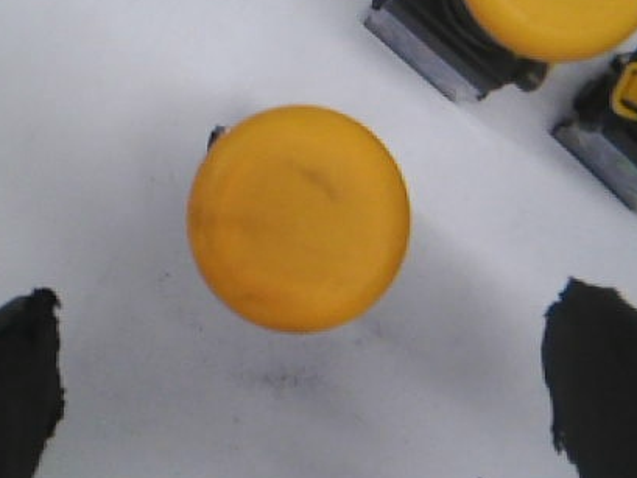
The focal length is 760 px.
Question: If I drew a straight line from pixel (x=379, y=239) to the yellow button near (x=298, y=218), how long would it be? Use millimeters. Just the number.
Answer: 14

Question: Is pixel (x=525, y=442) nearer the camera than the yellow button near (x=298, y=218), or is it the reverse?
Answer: yellow button near (x=298, y=218)

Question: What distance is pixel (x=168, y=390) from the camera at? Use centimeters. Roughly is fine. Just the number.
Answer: 20

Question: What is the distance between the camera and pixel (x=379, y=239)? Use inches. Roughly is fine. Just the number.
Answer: 5

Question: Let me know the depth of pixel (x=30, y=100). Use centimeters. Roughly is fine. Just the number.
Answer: 19

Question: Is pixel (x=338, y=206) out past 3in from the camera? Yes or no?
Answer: yes

